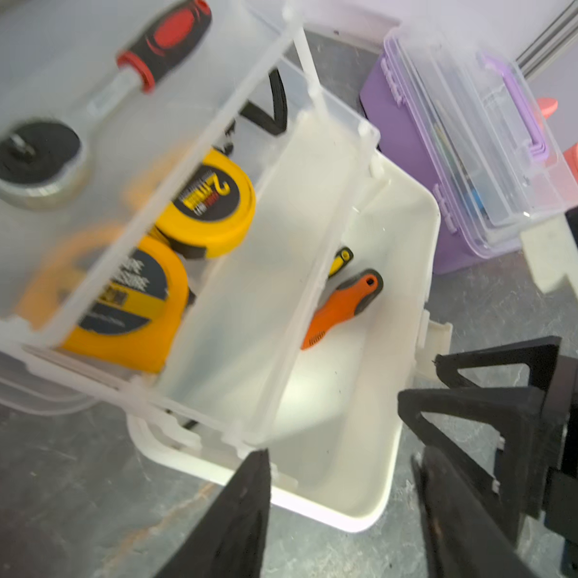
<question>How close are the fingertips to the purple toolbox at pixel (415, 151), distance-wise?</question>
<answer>Estimated at 13.2 inches.</answer>
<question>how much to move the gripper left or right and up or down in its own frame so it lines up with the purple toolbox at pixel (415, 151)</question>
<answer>Move the gripper 3.5 inches to the right and 1.9 inches up.</answer>
